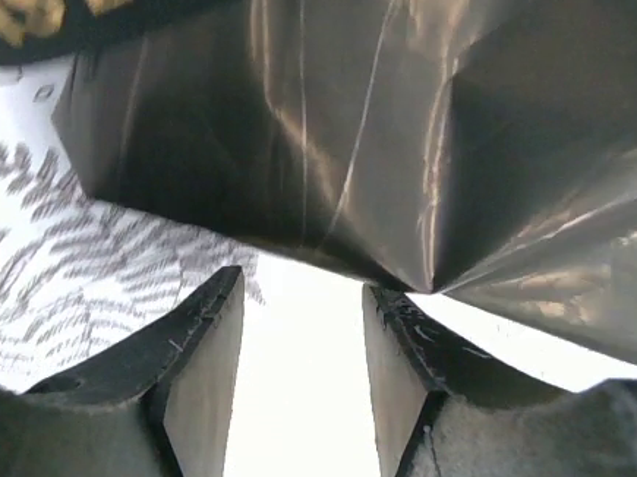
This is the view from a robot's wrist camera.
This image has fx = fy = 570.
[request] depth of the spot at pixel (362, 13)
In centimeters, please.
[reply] Depth: 8.8cm.
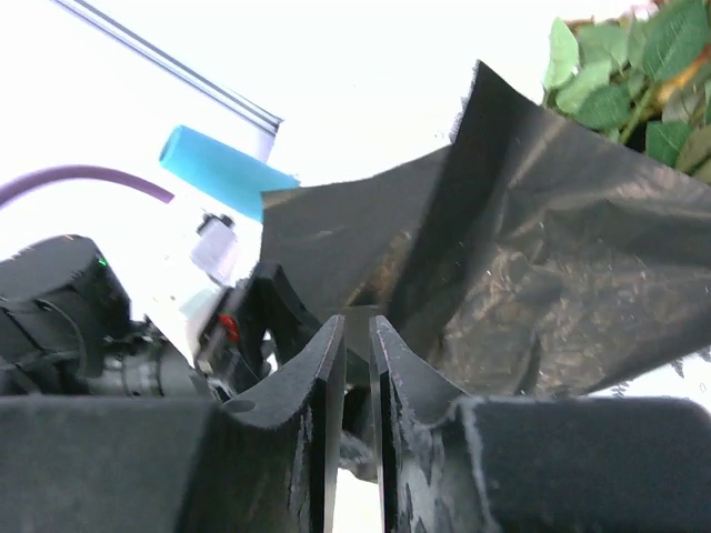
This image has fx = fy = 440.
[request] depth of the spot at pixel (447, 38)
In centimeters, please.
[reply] Depth: 59.7cm.
